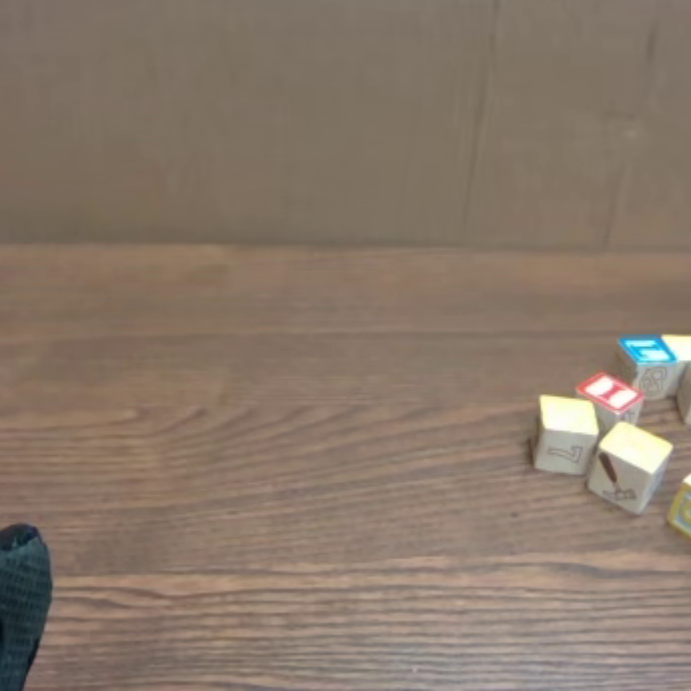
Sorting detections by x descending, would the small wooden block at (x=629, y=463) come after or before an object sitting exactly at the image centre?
before
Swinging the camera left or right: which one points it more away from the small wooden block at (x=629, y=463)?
left
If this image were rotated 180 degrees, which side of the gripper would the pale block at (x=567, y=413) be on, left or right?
left
